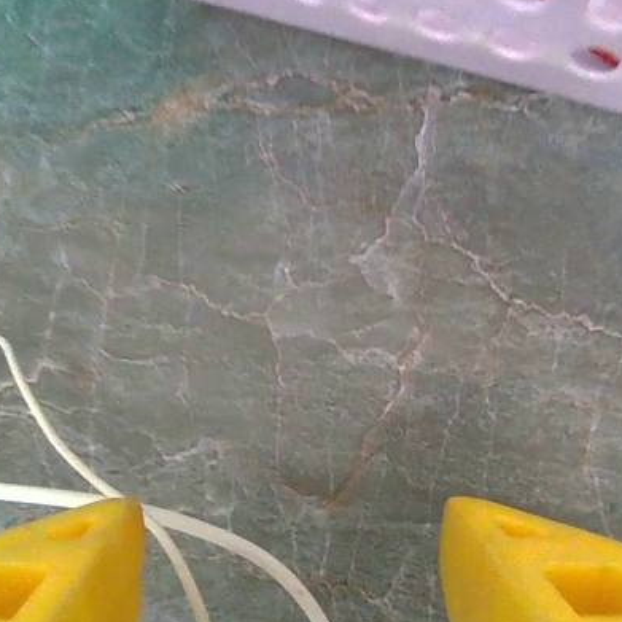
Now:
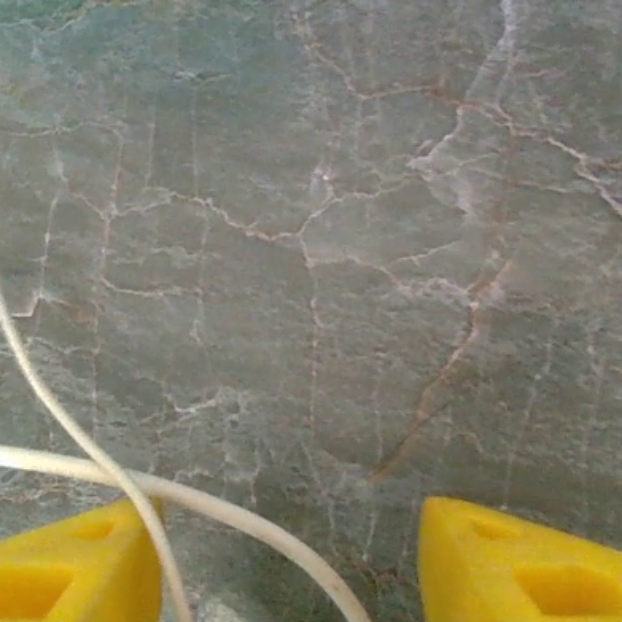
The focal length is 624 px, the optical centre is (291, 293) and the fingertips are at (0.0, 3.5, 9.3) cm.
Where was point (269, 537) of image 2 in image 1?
[249, 553]
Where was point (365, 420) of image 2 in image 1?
[319, 461]
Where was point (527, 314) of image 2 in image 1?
[440, 374]
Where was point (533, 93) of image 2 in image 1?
[440, 210]
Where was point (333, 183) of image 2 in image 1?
[292, 274]
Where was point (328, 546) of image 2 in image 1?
[291, 565]
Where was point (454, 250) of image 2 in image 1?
[385, 326]
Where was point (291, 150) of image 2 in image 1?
[259, 248]
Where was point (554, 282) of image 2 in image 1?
[459, 350]
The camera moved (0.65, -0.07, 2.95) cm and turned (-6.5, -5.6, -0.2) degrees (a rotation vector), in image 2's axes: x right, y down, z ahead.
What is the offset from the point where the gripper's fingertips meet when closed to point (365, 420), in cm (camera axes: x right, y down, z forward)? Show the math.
In image 1: (319, 461)
Lens distortion: small
Without the rotation = (319, 461) rotated by (6.5, 5.6, 0.2) degrees = (379, 388)
Disparity in y = 388 - 420 = -32 px
Pixels from centre = 388 - 293 = 95 px
Depth = (focal length · move down - pixels from centre · move ahead) / disparity = (624 · (-0.07) - 95 · 2.95) / (-32) = (-43.68 - 280.25) / (-32) = -323.93 / (-32) = 10.1 cm
Right of the camera = (x - centre x) · depth / focal length = (365 - 291) · 10.1 / 624 = 1.2 cm
Down from the camera = (y - centre y) · depth / focal length = (420 - 293) · 10.1 / 624 = 2.1 cm
From the fingertips = (right, down, depth) - fingertips = (1.2, 2.1, 10.1) - (0.0, 3.5, 9.3) = (1.2, -1.4, 0.8) cm
Would the fingertips close on that exact spot? maybe
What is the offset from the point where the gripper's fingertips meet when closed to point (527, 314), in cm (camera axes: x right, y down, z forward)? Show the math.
In image 1: (440, 374)
Lens distortion: small
Without the rotation = (440, 374) rotated by (6.5, 5.6, 0.2) degrees = (505, 305)
Disparity in x = 505 - 527 = -22 px
Pixels from centre = 505 - 291 = 214 px
Depth = (focal length · move right - pixels from centre · move ahead) / disparity = (624 · 0.65 - 214 · 2.95) / (-22) = (405.6 - 631.3) / (-22) = -225.7 / (-22) = 10.3 cm
Right of the camera = (x - centre x) · depth / focal length = (527 - 291) · 10.3 / 624 = 3.9 cm
Down from the camera = (y - centre y) · depth / focal length = (314 - 293) · 10.3 / 624 = 0.3 cm
From the fingertips = (right, down, depth) - fingertips = (3.9, 0.3, 10.3) - (0.0, 3.5, 9.3) = (3.9, -3.2, 1.0) cm
Would the fingertips close on that exact spot? no
